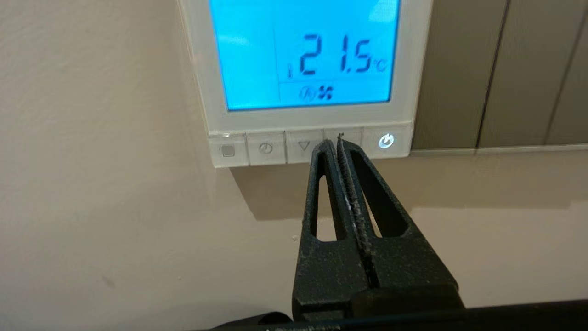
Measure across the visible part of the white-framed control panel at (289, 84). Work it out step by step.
True size: about 8.2 cm
Endpoints: (197, 84), (420, 84)
Apparent size = 420 - 197 = 223 px
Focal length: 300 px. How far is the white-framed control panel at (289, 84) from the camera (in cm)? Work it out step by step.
Depth = focal length * true size / apparent size = 300 * 8.2 / 223 = 11.0 cm
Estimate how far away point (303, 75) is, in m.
0.107
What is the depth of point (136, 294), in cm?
18.9
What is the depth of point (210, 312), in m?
0.198
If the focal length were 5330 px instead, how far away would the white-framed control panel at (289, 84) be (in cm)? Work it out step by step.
Depth = focal length * true size / apparent size = 5330 * 8.2 / 223 = 196.0 cm
